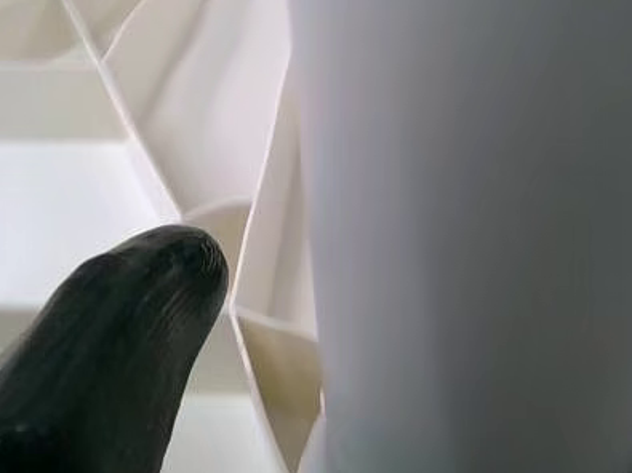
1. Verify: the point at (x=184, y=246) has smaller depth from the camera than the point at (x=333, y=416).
no
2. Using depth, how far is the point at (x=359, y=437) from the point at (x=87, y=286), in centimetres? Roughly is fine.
3
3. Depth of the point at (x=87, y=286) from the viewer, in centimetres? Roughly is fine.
7
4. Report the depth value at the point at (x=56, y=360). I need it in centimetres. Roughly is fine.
6
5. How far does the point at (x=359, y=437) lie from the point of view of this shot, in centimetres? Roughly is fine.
6
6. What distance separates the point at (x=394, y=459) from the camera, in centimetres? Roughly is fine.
6
